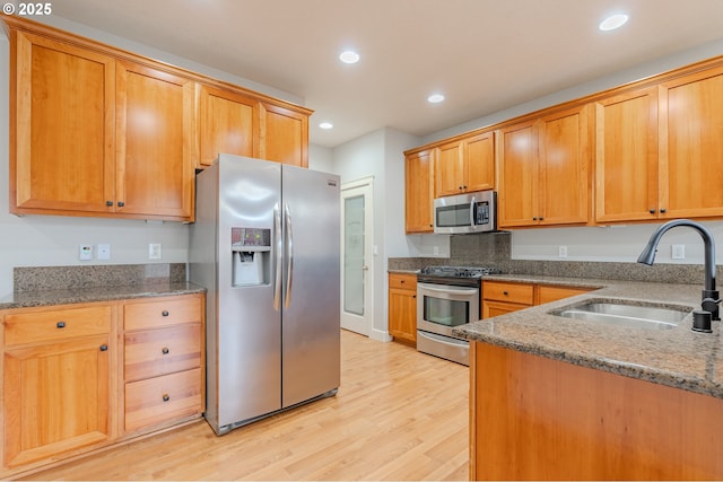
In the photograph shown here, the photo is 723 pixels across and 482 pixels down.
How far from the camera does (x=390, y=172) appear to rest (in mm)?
4344

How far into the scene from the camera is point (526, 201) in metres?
3.30

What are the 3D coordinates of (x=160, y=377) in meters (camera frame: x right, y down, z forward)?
(-1.28, 0.87, 2.15)

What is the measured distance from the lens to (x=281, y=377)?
241 cm

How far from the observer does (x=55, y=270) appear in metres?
2.25

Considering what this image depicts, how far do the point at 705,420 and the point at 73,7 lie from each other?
3484 mm

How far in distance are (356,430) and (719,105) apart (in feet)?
10.9

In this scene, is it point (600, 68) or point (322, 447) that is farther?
point (600, 68)

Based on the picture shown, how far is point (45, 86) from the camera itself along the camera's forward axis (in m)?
2.02

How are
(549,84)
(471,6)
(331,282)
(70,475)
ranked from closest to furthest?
(70,475) < (471,6) < (331,282) < (549,84)

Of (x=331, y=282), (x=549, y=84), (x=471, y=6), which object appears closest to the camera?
(x=471, y=6)

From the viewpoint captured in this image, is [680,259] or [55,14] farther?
[680,259]

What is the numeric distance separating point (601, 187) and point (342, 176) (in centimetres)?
318

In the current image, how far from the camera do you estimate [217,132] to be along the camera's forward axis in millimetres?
2637

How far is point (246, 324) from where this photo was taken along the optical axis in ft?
7.41

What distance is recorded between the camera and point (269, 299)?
2.35 meters

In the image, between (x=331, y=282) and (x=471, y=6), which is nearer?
(x=471, y=6)

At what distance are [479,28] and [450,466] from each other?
2802 millimetres

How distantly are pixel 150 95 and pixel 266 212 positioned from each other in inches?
45.5

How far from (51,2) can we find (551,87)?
3.95 m

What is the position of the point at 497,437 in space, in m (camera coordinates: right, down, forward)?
(0.42, 0.60, 1.04)

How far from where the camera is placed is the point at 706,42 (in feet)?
8.35

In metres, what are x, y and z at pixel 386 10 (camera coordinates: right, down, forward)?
(0.16, -1.49, 2.18)
